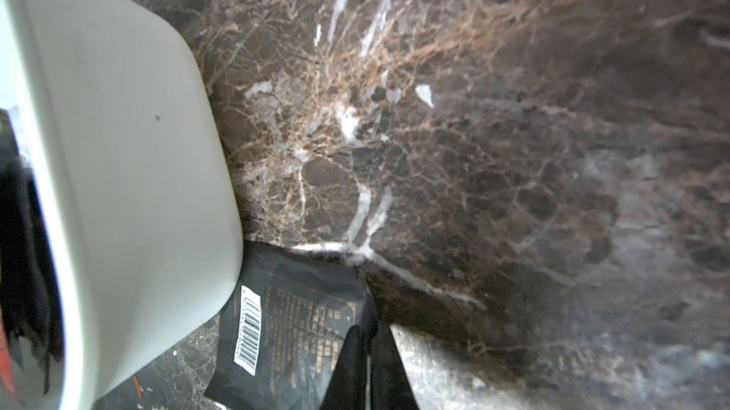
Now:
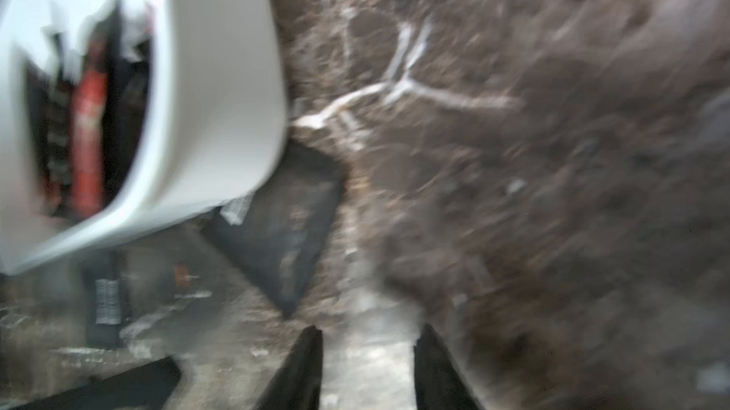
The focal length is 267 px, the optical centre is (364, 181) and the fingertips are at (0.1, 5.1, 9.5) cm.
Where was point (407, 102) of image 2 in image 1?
[370, 270]
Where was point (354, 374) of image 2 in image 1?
out of view
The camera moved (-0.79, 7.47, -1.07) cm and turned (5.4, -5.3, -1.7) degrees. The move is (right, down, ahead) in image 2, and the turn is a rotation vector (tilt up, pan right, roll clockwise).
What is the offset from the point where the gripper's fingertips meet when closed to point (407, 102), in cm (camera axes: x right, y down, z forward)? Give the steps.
Match in image 1: (370, 270)
Lens distortion: small
With the camera's turn undone = (370, 270) rotated by (-5.4, 5.3, 1.7) degrees = (392, 300)
Disparity in y = 300 - 102 = 198 px
Pixels from centre = 300 - 181 = 119 px
Depth = (focal length · move down - pixels from centre · move ahead) / disparity = (267 · 7.47 - 119 · (-1.07)) / 198 = (1994.49 - (-127.33)) / 198 = 2121.82 / 198 = 10.7 cm
Right of the camera ≈ 1.7 cm
Down from the camera ≈ -3.0 cm
Offset = (right, down, depth) - fingertips = (1.7, -3.0, 10.7) - (0.1, 5.1, 9.5) = (1.6, -8.1, 1.2) cm
Between the fingers? no
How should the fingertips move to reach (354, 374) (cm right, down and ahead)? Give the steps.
Match in image 1: out of view, so can't triangulate
Depth by eye ≈ 12.3 cm
Right of the camera ≈ -0.5 cm
Down from the camera ≈ 8.3 cm
Offset = (right, down, depth) - fingertips = (-0.5, 8.3, 12.3) - (0.1, 5.1, 9.5) = (-0.6, 3.2, 2.8) cm
Between the fingers? no
